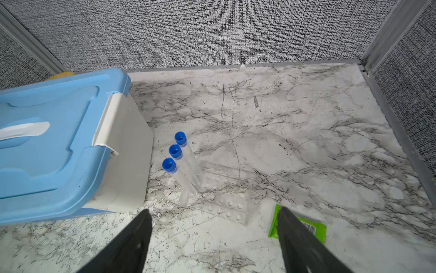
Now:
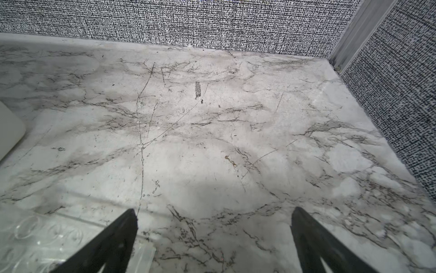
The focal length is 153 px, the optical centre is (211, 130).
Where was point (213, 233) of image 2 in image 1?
[277, 180]
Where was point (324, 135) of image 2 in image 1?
[344, 128]
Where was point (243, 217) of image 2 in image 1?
[291, 174]
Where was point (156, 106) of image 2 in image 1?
[233, 116]
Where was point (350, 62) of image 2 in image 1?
[381, 61]
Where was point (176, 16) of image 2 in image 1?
[233, 45]
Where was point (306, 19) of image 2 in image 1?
[338, 33]
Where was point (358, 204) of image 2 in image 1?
[360, 168]
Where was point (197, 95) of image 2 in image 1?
[256, 106]
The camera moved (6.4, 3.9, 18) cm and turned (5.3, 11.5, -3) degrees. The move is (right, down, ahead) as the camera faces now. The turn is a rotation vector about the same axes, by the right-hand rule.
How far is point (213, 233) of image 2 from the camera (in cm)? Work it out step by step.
In image 1: (277, 180)
Lens distortion: small, but non-square pixels can throw off triangulation
Depth by eye ≈ 14.8 cm
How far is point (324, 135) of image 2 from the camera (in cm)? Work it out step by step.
In image 1: (344, 128)
Lens distortion: small
Corrected for the turn = (344, 128) rotated by (-5.3, -11.5, 3) degrees = (298, 147)
Disparity in x = 298 − 324 = -26 px
Pixels from centre = 298 − 211 = 87 px
Depth = (focal length × move right − pixels from centre × move ahead) ÷ disparity = (153 × 6.4 − 87 × 18) ÷ (-26) = (979.2 − 1566) ÷ (-26) = -586.8 ÷ (-26) = 22.6 cm
